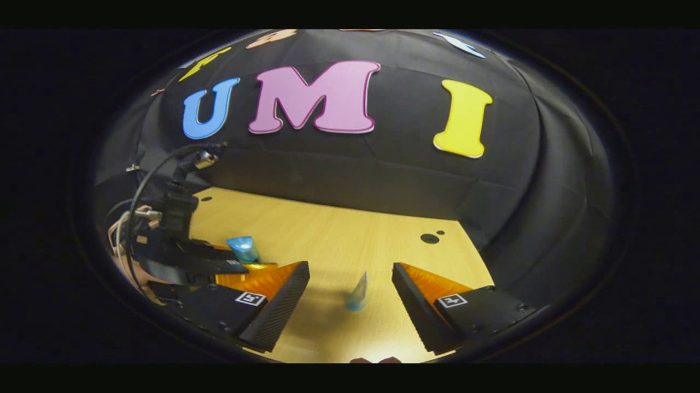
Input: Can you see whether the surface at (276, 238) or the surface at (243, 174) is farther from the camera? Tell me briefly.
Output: The surface at (243, 174) is further away.
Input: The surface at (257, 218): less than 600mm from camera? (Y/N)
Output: Y.
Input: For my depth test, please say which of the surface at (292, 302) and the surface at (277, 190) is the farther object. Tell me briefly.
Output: Farther: the surface at (277, 190)
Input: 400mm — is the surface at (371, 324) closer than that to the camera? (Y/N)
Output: Y.
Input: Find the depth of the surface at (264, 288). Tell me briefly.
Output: Somewhere near 88mm.
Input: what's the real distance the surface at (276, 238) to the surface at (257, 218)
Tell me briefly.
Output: Close to 138mm.
